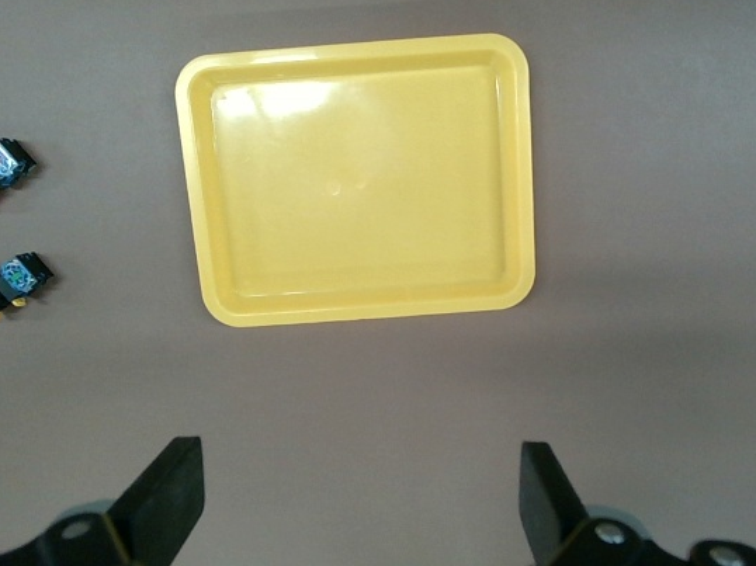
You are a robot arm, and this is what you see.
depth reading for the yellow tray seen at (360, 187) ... 554mm
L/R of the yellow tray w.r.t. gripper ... left
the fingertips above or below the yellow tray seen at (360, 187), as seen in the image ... below
